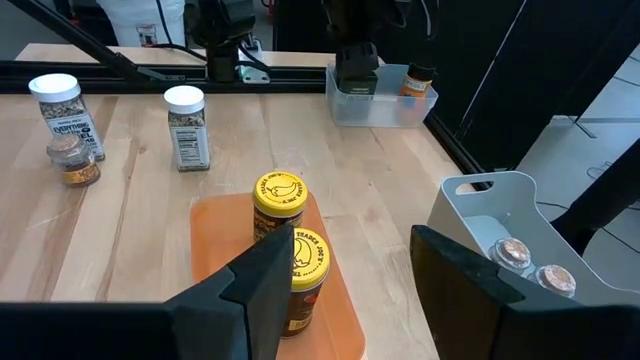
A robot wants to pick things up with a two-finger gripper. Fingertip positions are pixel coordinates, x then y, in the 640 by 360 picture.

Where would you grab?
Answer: [[19, 113], [100, 110]]

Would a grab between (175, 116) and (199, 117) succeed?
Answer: No

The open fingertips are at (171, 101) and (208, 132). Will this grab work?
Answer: Yes

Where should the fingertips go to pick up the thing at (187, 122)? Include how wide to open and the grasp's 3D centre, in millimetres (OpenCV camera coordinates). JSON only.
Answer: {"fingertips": [[159, 117], [214, 116]], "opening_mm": 64, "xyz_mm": [-167, -80, 401]}

